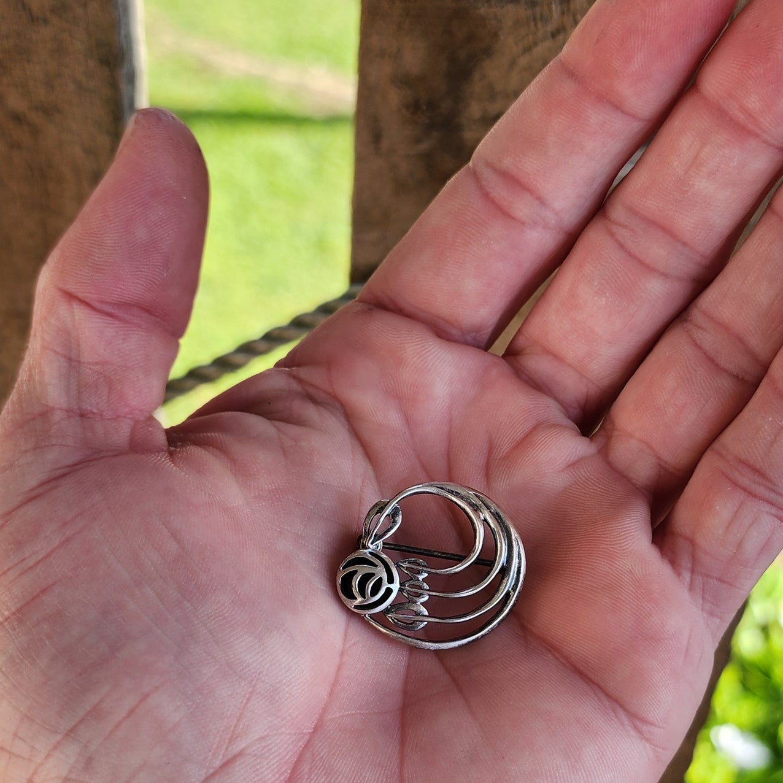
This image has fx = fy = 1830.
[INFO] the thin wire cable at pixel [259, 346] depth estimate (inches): 14.3
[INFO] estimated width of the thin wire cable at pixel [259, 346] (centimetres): 0.4
